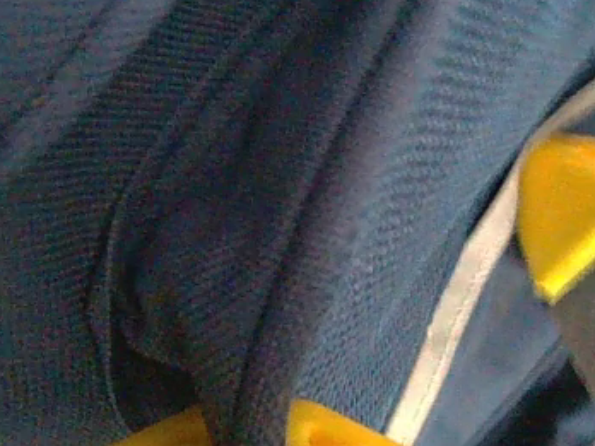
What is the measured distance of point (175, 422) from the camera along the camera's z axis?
0.278 ft

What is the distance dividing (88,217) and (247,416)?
4.5 centimetres

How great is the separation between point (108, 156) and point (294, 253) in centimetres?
4.0

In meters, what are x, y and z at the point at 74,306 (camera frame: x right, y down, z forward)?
(-0.035, 0.013, 0.105)

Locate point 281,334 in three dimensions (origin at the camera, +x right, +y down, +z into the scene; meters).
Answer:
(-0.002, 0.012, 0.071)

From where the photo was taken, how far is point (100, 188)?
9.9 cm

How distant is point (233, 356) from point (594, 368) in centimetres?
12.8

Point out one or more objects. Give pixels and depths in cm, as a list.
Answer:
- navy fabric (229, 296): 7.6 cm

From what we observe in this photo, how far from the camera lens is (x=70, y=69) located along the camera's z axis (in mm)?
92

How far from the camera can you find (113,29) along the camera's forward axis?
0.301 ft

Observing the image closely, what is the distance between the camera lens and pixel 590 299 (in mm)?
168

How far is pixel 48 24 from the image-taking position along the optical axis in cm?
8.8

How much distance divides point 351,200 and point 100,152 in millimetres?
43

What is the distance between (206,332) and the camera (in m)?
0.08

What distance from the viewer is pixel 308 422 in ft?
0.28
